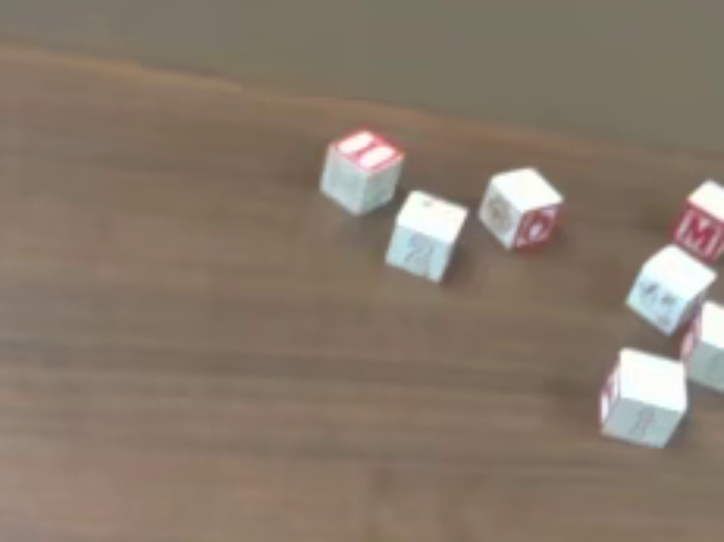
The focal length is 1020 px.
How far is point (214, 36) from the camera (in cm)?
60.4
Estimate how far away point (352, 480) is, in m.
0.417
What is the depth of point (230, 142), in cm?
56.9
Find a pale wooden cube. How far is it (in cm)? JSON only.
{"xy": [640, 418], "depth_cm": 45.9}
